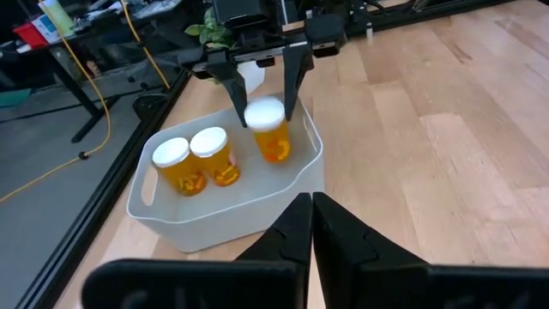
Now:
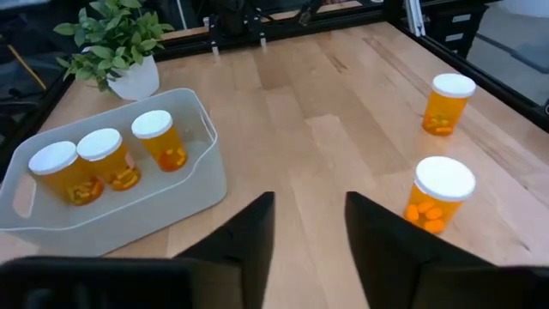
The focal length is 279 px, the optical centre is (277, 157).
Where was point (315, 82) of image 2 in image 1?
[430, 75]
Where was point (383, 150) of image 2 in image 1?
[523, 157]
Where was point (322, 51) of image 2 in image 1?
[438, 39]
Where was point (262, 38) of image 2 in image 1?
[369, 28]
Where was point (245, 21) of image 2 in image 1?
[351, 12]
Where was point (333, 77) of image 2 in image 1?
[453, 69]
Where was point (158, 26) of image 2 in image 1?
hidden
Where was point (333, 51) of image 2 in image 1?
[453, 39]
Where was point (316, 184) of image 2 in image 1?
[433, 191]
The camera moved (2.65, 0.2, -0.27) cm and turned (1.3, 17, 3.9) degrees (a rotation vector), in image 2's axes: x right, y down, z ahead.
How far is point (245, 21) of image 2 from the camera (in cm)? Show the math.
In image 1: (351, 12)
Lens distortion: small
Without the rotation = (351, 12) rotated by (-1.3, -17, -3.9) degrees = (257, 22)
Disparity in x = 257 - 245 = 12 px
Pixels from centre = 257 - 277 = -20 px
Depth = (focal length * move right - pixels from centre * move ahead) / disparity = (279 * 2.65 - (-20) * (-0.27)) / 12 = (739.35 - 5.4) / 12 = 733.95 / 12 = 61.2 cm
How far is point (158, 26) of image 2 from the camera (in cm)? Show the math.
In image 1: hidden, so can't triangulate
Depth ~ 43.5 cm
